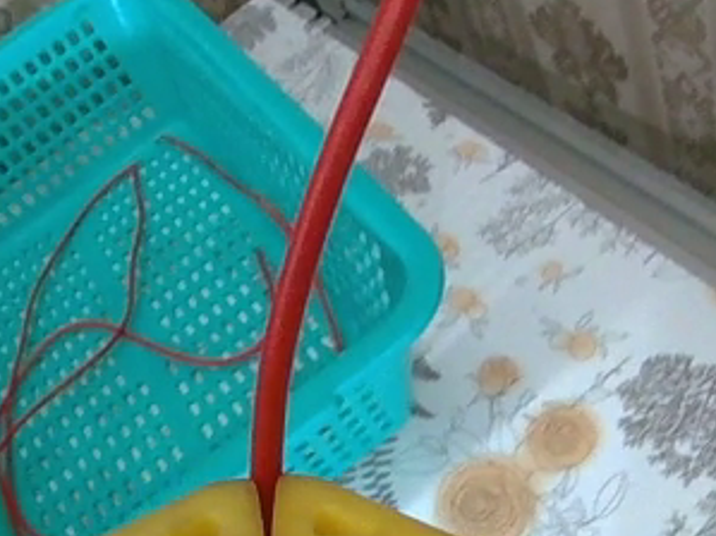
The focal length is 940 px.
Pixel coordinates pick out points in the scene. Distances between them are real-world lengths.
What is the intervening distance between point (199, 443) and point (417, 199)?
0.168 meters

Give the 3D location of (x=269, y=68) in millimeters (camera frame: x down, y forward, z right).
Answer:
(-132, 607, -58)

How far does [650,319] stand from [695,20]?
127mm

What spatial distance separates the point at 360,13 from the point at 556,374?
0.359m

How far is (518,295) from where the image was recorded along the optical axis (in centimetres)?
44.6

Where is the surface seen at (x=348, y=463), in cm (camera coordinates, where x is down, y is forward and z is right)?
(8.2, 41.0, -0.5)

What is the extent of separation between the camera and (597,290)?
1.424 ft

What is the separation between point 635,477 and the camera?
382 mm

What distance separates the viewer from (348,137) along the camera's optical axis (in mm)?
86

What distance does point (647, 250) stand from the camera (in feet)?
1.438

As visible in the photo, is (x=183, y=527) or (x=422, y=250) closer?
(x=183, y=527)

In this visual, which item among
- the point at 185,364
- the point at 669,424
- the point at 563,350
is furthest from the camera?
the point at 185,364

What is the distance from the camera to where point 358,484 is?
41.8cm

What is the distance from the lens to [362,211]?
366 millimetres

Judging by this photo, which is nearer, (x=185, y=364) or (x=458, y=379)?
(x=458, y=379)

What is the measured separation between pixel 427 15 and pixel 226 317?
0.261m

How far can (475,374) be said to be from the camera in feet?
1.412

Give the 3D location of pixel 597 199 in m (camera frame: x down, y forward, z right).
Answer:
(-0.035, 0.479, 0.118)

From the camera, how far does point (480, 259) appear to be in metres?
0.465

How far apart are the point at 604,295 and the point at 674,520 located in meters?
0.103

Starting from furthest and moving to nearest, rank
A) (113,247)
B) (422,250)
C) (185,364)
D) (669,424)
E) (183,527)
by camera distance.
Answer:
(113,247) → (185,364) → (669,424) → (422,250) → (183,527)

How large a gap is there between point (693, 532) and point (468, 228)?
17.5 cm

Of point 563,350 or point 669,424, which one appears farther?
point 563,350
